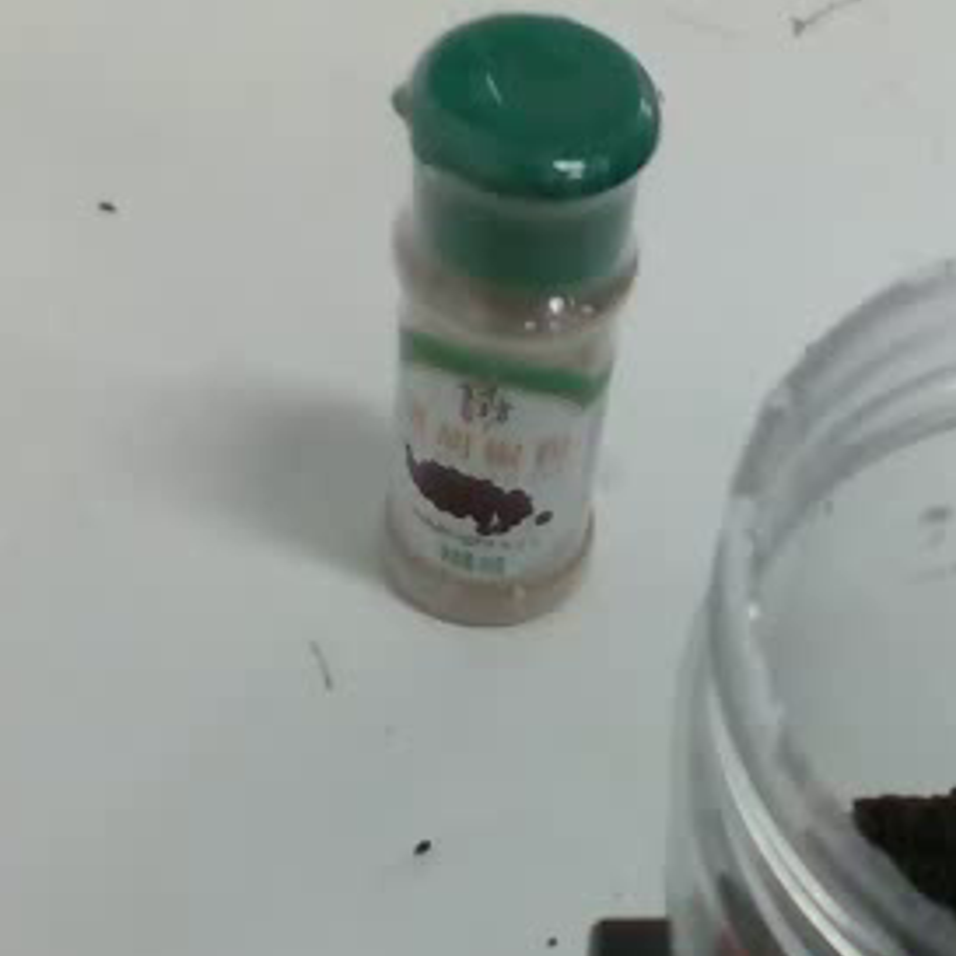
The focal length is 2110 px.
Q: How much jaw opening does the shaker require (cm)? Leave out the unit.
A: 3.4
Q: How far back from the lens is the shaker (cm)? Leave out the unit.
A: 32.1
